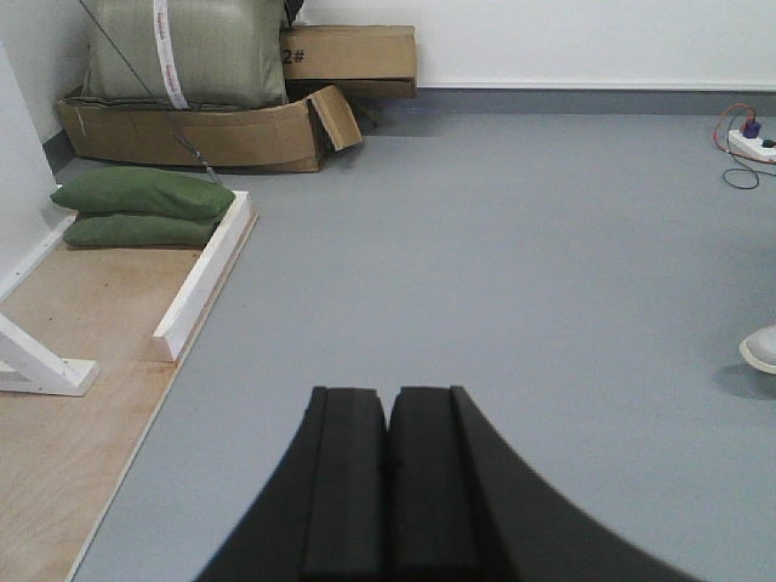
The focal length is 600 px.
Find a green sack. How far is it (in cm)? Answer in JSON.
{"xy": [119, 188], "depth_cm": 168.8}
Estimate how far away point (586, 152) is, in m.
2.228
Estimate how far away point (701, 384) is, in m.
1.313
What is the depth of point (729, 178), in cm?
204.5
